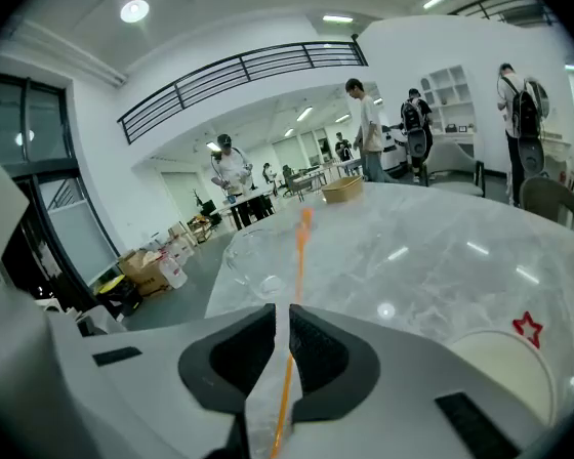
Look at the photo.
Q1. Is the stick seen at (297,275) nearer to the point the photo was taken from than the point at (165,257)? True or false?
A1. True.

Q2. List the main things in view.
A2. In view are a marble-patterned table, a thin orange stick, a red star, a clear glass-like object, a tan box, chairs, several people, cardboard boxes, shelves and a balcony railing.

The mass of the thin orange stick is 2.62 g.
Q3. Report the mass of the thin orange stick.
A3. The thin orange stick has a mass of 2.62 g.

Q4. Quick one: depth of the point at (342,211) in inches?
A4. 18.4

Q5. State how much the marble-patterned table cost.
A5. The photo can't show what the table cost, so I can't tell.

Q6. What's the camera depth reading for the point at (321,251) in inches?
A6. 12.8

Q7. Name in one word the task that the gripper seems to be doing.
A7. Grasping

Q8. Which is farther out, the point at (317,287) or the point at (231,294)?
A8. point at (231,294)

